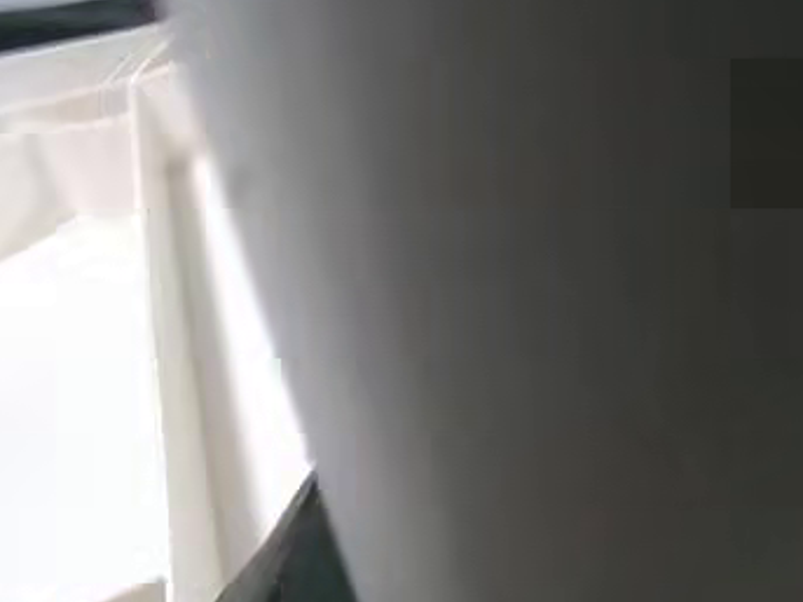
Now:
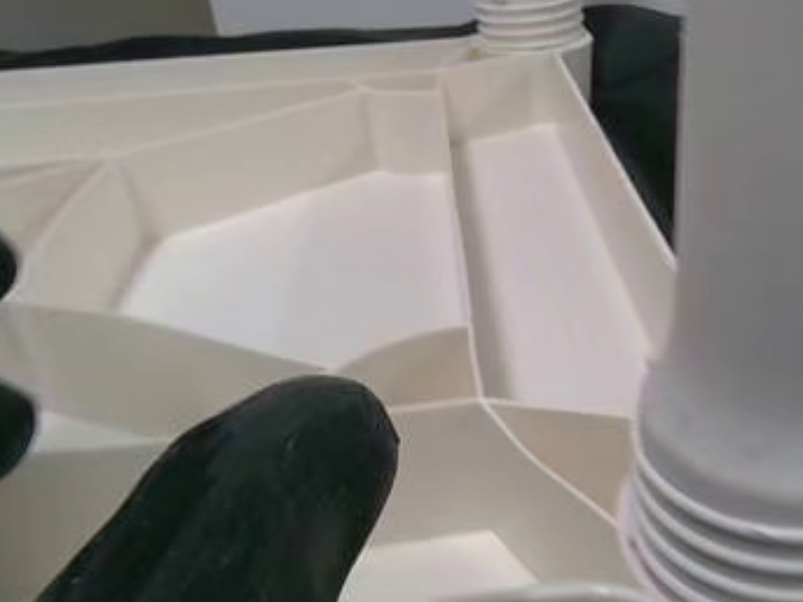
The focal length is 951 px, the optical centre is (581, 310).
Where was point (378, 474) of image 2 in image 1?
on the gripper
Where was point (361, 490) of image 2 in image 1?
on the gripper
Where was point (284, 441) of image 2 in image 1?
on the gripper
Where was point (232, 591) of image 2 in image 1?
on the gripper
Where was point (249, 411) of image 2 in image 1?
on the gripper
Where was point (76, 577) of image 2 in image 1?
on the gripper
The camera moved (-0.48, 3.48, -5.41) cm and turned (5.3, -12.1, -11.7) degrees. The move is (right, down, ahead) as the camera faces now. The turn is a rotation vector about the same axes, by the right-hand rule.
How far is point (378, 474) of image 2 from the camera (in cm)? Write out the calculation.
In image 1: it moves with the camera, so can't triangulate
Depth ≈ 9.9 cm
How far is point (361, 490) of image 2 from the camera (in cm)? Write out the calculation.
In image 1: it moves with the camera, so can't triangulate
Depth ≈ 9.3 cm
